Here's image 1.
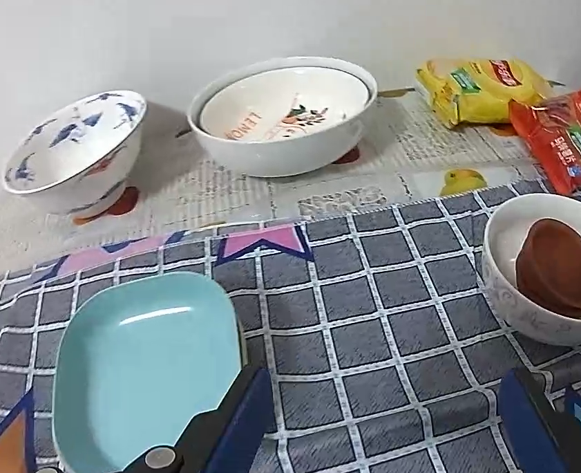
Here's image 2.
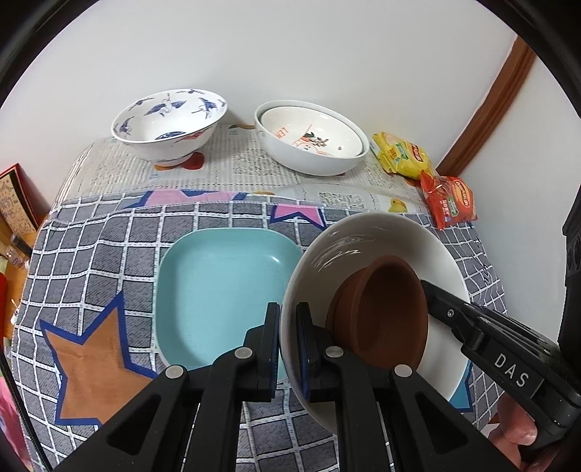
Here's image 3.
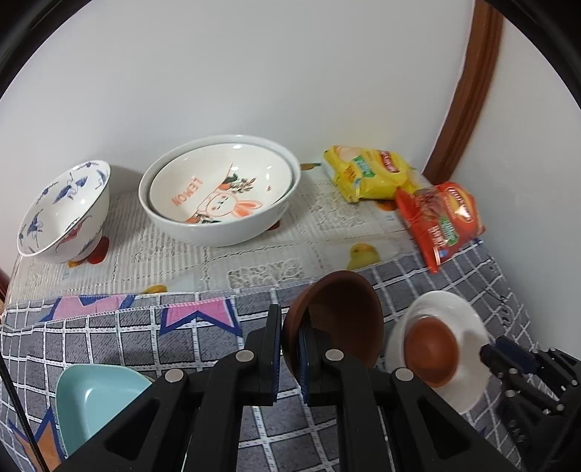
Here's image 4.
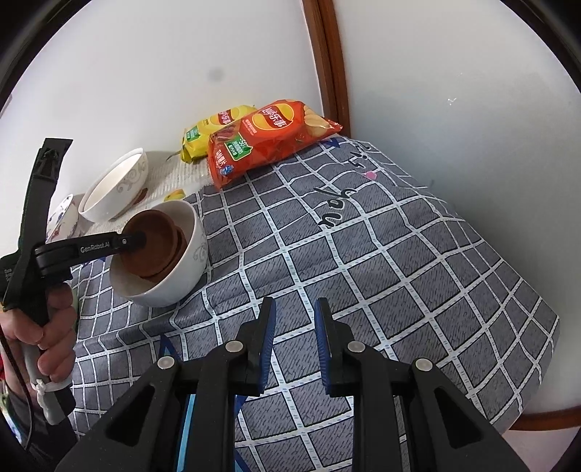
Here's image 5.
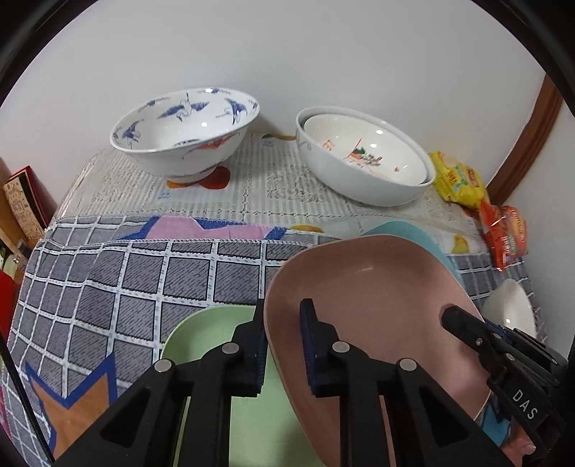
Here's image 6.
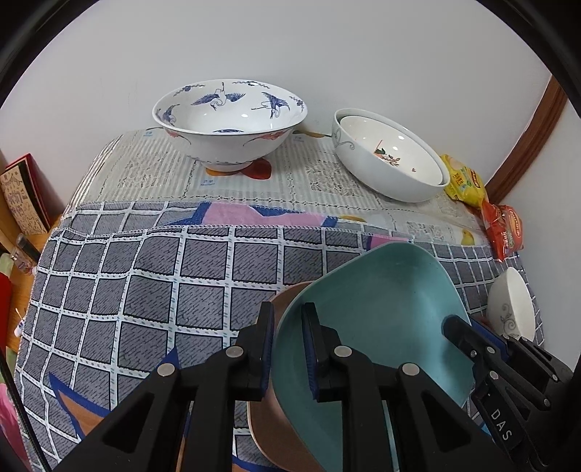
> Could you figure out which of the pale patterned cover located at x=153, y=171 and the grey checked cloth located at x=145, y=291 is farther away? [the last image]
the pale patterned cover
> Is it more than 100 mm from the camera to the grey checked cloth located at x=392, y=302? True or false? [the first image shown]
true
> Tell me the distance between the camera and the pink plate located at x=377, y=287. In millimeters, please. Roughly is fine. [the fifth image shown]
about 148 mm
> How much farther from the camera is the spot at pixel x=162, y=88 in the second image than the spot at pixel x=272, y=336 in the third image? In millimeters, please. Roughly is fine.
191 mm
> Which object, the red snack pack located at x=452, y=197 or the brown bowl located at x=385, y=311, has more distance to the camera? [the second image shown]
the red snack pack
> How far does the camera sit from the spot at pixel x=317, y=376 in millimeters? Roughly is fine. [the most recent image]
about 72 mm
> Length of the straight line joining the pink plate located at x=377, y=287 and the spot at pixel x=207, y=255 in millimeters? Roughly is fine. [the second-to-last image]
about 137 mm
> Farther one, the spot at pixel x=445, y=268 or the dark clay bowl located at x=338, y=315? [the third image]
the spot at pixel x=445, y=268
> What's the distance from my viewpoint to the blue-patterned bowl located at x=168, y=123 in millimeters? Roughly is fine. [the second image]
about 311 mm
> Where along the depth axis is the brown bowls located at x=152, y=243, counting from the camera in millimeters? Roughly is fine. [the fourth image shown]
about 204 mm
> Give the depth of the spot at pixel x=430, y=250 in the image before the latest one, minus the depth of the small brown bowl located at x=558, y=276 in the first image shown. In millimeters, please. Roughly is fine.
-36 mm
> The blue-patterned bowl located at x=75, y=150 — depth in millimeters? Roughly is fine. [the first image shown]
about 482 mm
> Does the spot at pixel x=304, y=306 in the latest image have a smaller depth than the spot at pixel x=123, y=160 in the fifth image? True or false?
true
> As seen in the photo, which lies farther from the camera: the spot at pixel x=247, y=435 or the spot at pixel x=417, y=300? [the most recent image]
the spot at pixel x=417, y=300
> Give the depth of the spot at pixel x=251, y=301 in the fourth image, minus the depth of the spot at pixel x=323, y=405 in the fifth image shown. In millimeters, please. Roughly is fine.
99 mm
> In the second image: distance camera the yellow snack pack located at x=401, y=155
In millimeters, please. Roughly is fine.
about 386 mm
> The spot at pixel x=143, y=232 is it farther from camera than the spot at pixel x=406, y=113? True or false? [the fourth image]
false
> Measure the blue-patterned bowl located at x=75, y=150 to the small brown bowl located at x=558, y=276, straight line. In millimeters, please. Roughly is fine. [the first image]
about 531 mm
